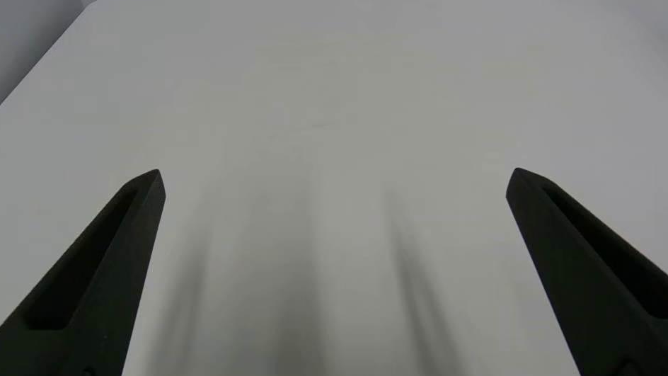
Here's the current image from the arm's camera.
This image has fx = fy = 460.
Let me know whether point (x=492, y=59) is farther from the camera than 300 mm. Yes or no?
=> Yes.
Let me know whether point (x=623, y=360) is farther from the camera than 200 mm. Yes or no?
=> No.
Let me know whether point (x=176, y=3) is farther from the camera than 400 mm. Yes or no?
=> Yes.
Let me know whether point (x=486, y=44) is farther from the camera than 900 mm. Yes or no?
=> No.
